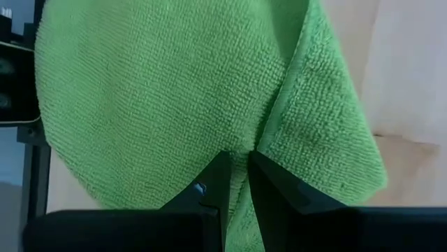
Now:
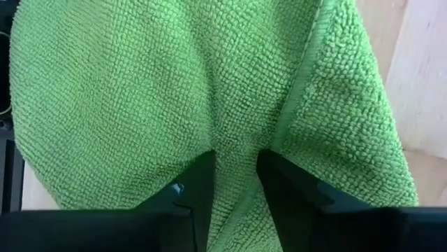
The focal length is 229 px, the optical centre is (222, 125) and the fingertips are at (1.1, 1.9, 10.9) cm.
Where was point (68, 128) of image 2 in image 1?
[95, 126]
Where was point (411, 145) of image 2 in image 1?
[386, 132]
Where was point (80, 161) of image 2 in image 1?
[107, 157]
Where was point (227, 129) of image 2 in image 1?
[231, 124]
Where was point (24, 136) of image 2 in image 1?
[57, 134]
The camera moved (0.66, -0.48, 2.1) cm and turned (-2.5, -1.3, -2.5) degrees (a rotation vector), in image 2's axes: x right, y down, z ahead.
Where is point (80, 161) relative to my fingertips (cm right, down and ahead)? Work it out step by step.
Match in image 1: (107, 157)
Lens distortion: small
Without the rotation = (107, 157) rotated by (2.5, 1.3, 2.5) degrees = (113, 142)
Parallax in x = 113 - 80 = 33 px
Pixels from centre = 113 - 222 = -109 px
Depth = (focal length * move right - pixels from centre * move ahead) / parallax = (229 * 0.66 - (-109) * 2.1) / 33 = (151.14 - (-228.9)) / 33 = 380.04 / 33 = 11.5 cm
Right of the camera = (x - centre x) * depth / focal length = (80 - 222) * 11.5 / 229 = -7.1 cm
Down from the camera = (y - centre y) * depth / focal length = (161 - 125) * 11.5 / 229 = 1.8 cm
From the fingertips = (right, down, depth) - fingertips = (-7.1, 1.8, 11.5) - (1.1, 1.9, 10.9) = (-8.2, -0.1, 0.6) cm
If I closed now, would that point be between the fingertips? no
